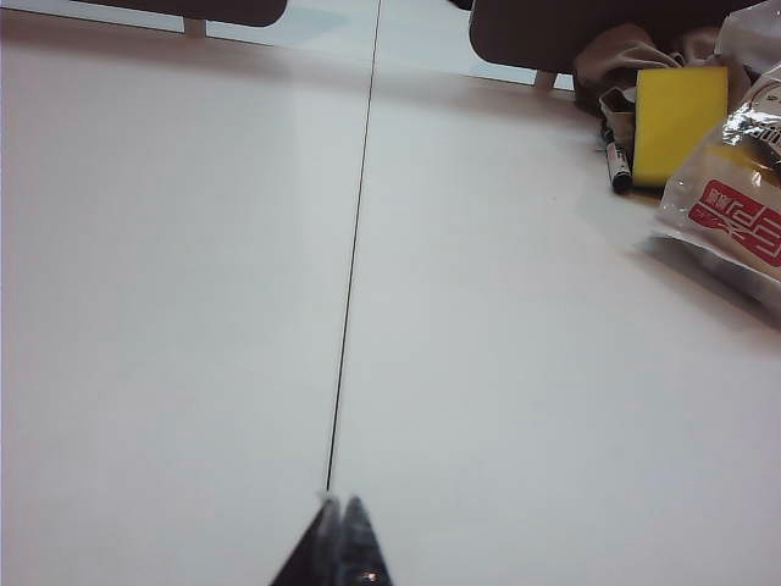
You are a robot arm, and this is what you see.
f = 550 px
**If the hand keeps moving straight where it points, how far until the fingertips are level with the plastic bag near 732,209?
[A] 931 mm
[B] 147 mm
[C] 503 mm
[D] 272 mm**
D

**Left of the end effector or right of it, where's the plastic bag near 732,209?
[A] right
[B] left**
A

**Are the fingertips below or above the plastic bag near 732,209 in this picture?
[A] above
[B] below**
B

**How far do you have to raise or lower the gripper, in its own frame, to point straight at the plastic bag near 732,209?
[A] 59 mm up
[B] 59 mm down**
B

